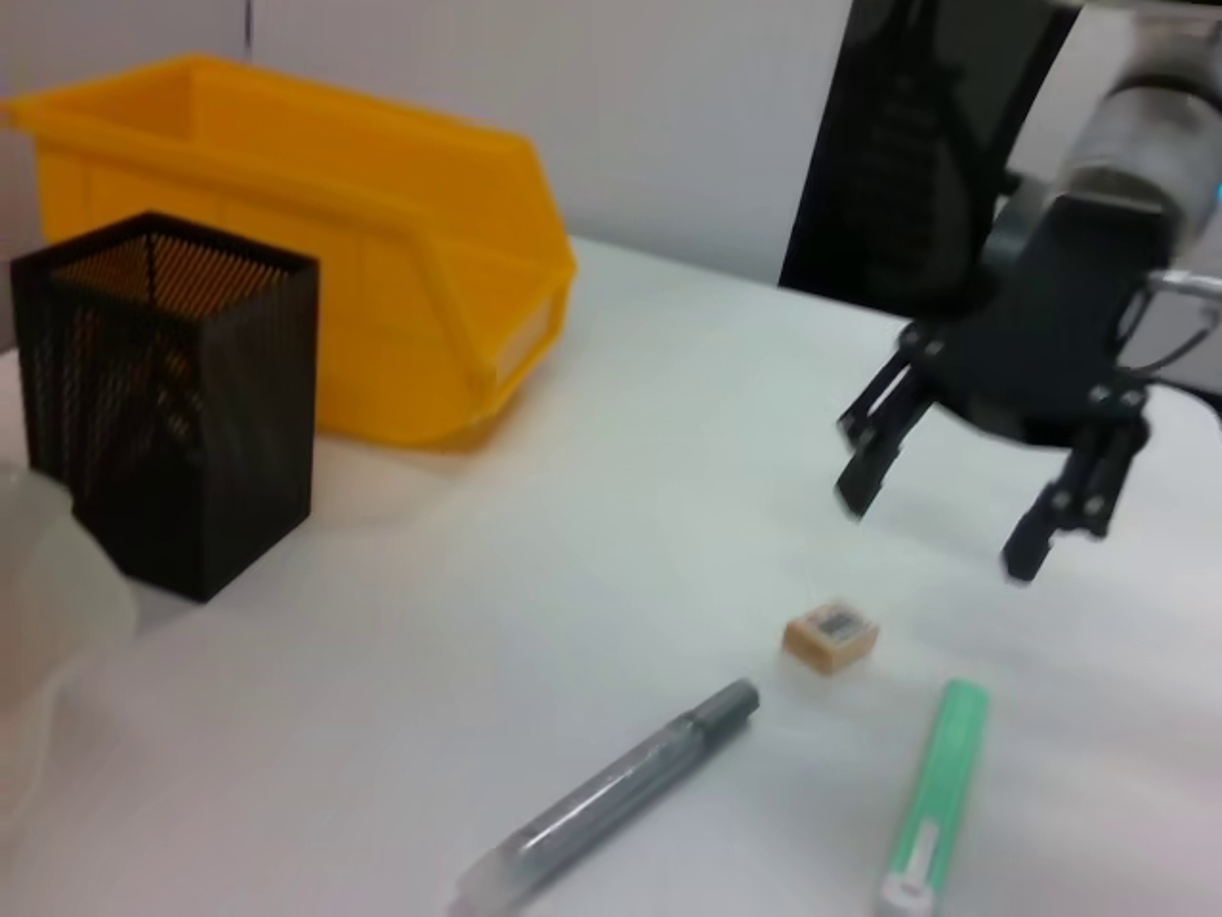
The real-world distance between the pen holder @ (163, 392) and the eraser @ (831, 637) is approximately 24.7 centimeters.
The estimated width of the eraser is 2.7 centimeters.
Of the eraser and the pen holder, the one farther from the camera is the eraser.
